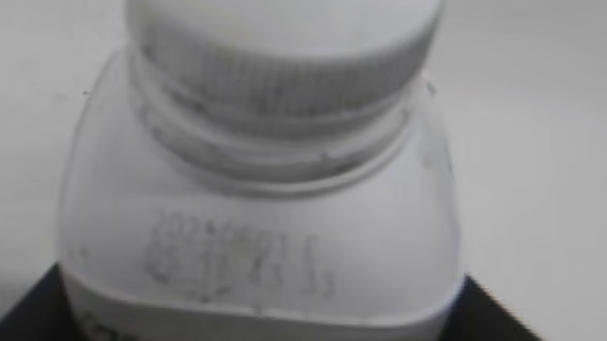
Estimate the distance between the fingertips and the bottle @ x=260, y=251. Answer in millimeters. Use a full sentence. Right now, the bottle @ x=260, y=251 is 37 mm from the gripper tips.
